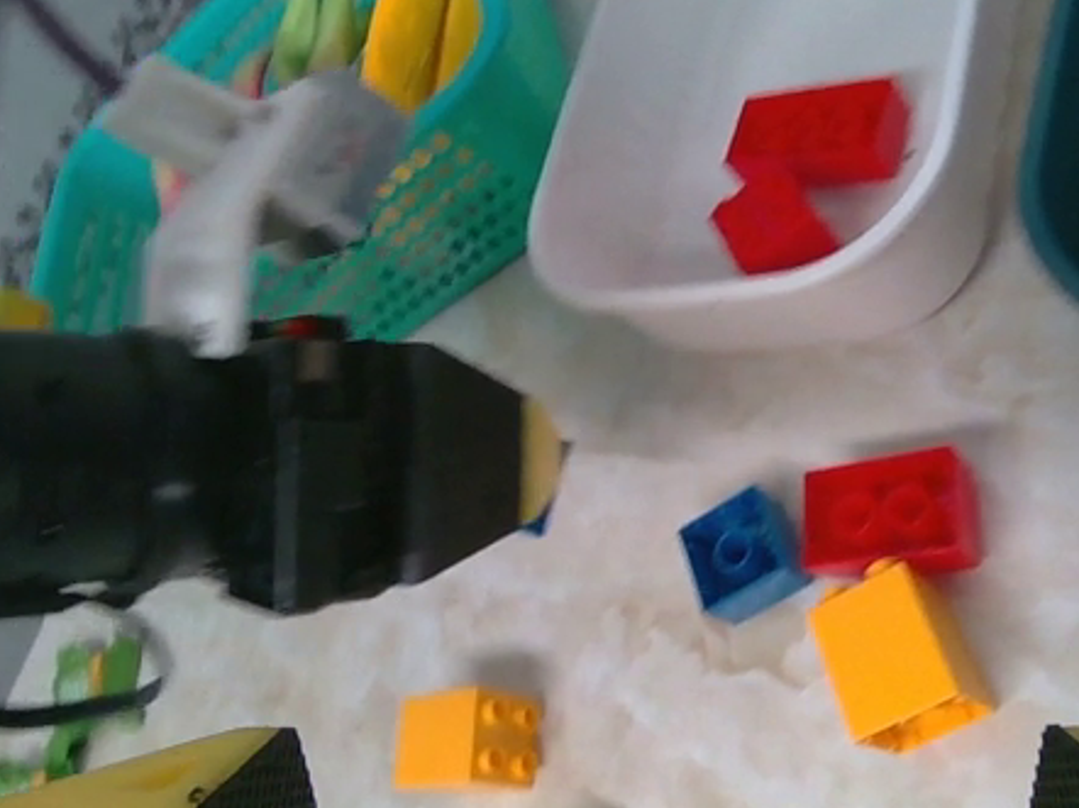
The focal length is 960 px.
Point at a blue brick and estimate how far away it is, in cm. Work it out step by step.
Pixel: (743, 548)
Opposite edges: (716, 509), (770, 607)
Size in the image = √((770 - 716)² + (607 - 509)²) = 112 px
Actual size ≈ 3.6 cm
Distance = focal length × actual size / size in the image = 960 × 3.6 / 112 = 30.9 cm
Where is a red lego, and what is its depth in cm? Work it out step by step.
Pixel: (894, 506)
Opposite edges: (803, 513), (976, 509)
Size in the image = √((976 - 803)² + (513 - 509)²) = 173 px
Actual size ≈ 5.1 cm
Distance = focal length × actual size / size in the image = 960 × 5.1 / 173 = 28.3 cm
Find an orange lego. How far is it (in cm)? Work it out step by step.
Pixel: (904, 672)
Opposite edges: (857, 584), (933, 737)
Size in the image = √((933 - 857)² + (737 - 584)²) = 171 px
Actual size ≈ 4.8 cm
Distance = focal length × actual size / size in the image = 960 × 4.8 / 171 = 26.9 cm
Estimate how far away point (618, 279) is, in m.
0.378
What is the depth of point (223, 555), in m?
0.215
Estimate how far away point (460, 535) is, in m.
0.240
